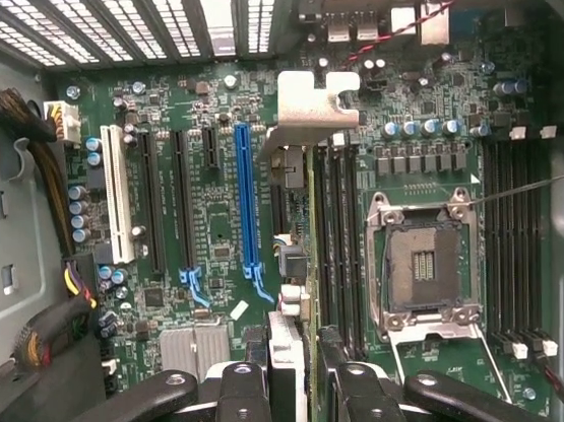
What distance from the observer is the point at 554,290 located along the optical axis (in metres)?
0.280

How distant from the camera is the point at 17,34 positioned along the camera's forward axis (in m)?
0.189

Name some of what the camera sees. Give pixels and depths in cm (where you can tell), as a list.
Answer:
- green motherboard (214, 243): 26.2 cm
- gpu (311, 111)

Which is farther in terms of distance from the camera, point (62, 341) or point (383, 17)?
point (383, 17)

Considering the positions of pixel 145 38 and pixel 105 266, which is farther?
pixel 105 266

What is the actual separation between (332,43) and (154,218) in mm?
157

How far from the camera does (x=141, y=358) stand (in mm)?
262

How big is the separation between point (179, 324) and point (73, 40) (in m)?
0.179

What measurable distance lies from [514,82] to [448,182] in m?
0.077

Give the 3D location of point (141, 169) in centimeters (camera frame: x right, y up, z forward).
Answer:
(-9.0, 2.6, 25.4)

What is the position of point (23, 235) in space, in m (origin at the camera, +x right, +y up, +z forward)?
(-0.142, -0.014, 0.213)

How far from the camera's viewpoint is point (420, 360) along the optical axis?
279 millimetres

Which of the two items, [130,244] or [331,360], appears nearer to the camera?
[331,360]

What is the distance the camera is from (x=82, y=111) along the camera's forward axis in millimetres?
251

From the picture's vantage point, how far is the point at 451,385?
3.90 inches

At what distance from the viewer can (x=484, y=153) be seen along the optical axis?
0.892 feet

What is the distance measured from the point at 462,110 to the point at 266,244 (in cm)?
15.9

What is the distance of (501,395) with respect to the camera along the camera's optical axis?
0.285m
